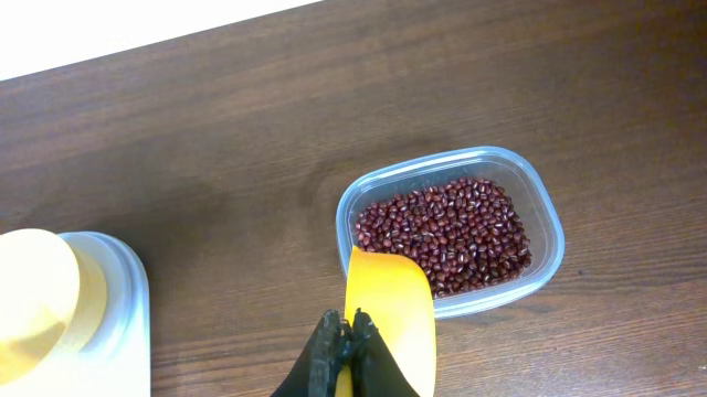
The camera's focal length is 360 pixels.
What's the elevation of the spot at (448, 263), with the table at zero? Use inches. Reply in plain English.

Its height is 1.8 inches.

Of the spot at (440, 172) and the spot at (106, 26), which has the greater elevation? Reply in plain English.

It's the spot at (440, 172).

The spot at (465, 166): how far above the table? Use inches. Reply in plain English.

It's 2.4 inches up.

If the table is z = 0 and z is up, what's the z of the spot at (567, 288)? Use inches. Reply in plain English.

Its height is 0.0 inches.

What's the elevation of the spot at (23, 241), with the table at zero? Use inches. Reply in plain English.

It's 3.2 inches up.

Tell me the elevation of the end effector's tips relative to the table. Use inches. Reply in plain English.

The tips are 9.3 inches up.

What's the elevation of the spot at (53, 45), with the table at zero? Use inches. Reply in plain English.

It's 1.2 inches up.

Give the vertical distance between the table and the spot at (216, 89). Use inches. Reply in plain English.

Its height is 0.0 inches.

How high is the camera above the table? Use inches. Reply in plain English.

It's 13.3 inches up.

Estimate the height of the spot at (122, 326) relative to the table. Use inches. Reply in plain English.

It's 1.2 inches up.

